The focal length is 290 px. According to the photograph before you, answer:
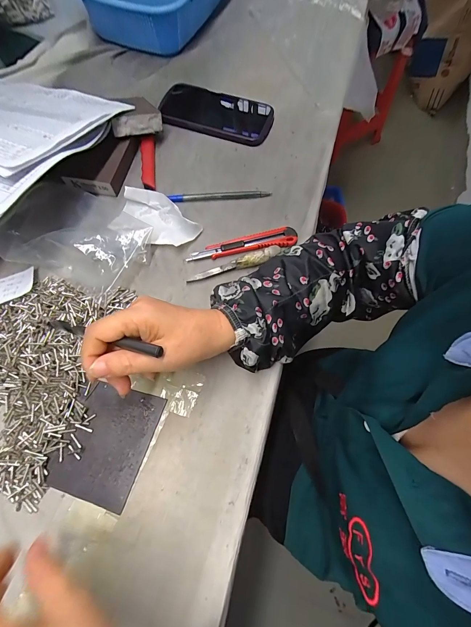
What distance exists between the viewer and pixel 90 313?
32.6 centimetres

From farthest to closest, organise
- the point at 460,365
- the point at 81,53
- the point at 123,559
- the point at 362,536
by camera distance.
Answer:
the point at 81,53 > the point at 123,559 > the point at 362,536 > the point at 460,365

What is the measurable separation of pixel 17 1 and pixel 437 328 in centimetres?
78.3

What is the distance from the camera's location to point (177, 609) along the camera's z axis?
0.24m

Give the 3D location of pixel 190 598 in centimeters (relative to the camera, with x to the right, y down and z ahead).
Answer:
(-3.7, 23.9, 24.3)

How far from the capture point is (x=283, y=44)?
0.50m

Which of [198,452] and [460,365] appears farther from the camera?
[198,452]

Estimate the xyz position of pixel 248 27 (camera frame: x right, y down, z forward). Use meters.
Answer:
(0.024, -0.521, 0.528)

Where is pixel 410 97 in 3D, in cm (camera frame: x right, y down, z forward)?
(88.2, -108.8, 146.2)

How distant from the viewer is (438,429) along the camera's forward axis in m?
0.20

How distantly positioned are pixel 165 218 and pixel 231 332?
0.677 feet

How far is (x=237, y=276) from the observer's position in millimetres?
353

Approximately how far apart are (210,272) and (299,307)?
0.398 ft

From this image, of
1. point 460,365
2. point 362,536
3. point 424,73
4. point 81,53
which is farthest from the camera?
point 424,73

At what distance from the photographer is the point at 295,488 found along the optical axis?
379mm

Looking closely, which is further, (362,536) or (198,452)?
(198,452)

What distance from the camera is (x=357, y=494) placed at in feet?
0.74

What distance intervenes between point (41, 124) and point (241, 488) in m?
0.44

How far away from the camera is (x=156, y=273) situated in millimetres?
352

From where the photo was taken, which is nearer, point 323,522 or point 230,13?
point 323,522

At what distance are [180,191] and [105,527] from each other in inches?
15.29

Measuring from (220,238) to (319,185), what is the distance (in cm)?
16.0

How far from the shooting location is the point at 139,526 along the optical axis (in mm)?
262
